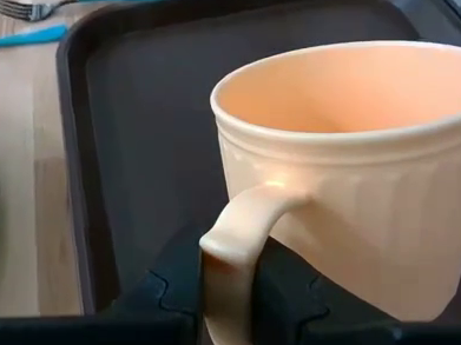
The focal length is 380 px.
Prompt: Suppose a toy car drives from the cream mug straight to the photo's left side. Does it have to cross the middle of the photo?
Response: Yes

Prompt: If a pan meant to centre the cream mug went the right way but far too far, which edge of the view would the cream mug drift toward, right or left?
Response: Left

